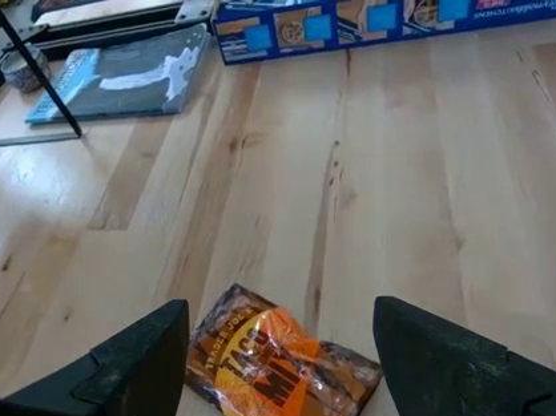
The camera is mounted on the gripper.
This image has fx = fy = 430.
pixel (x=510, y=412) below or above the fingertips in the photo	Below.
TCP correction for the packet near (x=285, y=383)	Right 18 millimetres / down 108 millimetres.
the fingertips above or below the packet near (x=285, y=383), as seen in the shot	Above.
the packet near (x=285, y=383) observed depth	252 millimetres.
